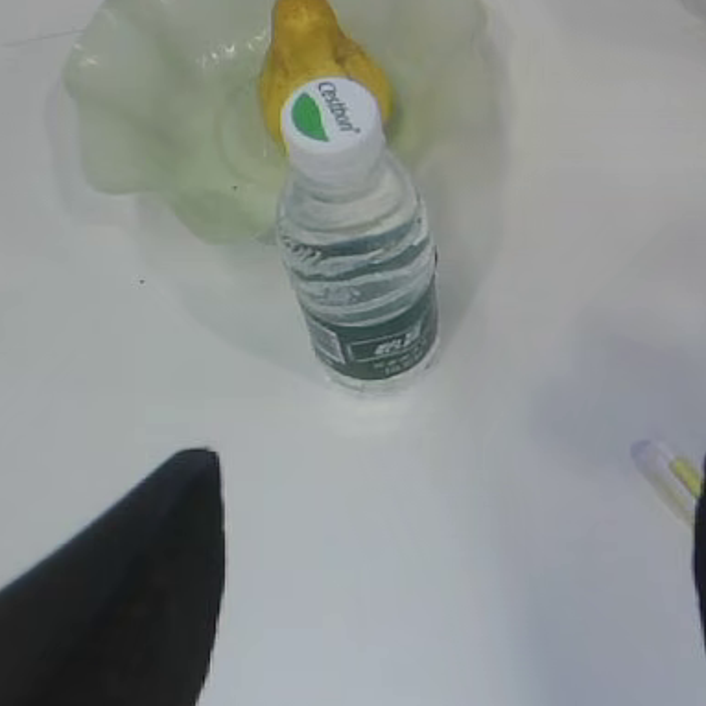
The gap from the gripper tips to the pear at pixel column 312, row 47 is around 0.357m.
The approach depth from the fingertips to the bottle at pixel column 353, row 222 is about 0.198m.
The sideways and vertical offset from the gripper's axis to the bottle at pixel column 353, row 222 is 0.034m left and 0.023m down.
